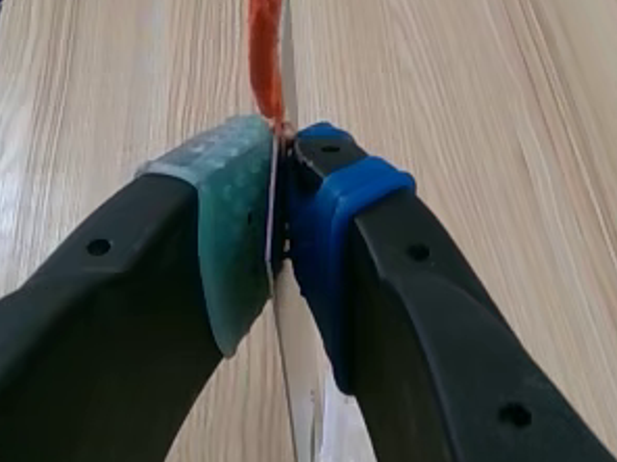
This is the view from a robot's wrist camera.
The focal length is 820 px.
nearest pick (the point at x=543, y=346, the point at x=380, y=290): the point at x=380, y=290
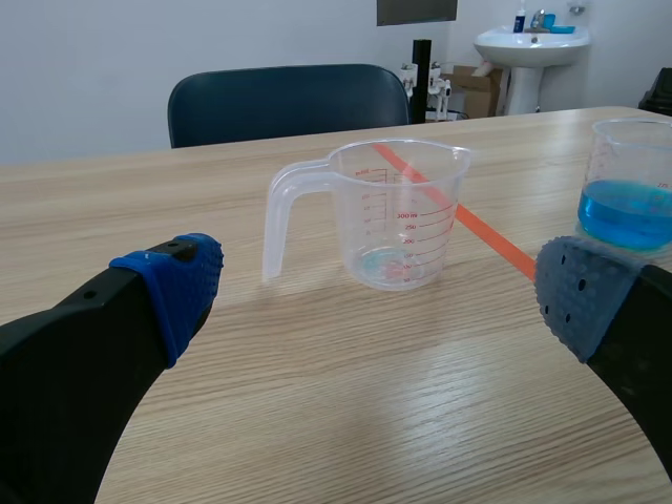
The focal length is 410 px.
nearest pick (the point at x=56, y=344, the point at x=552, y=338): the point at x=56, y=344
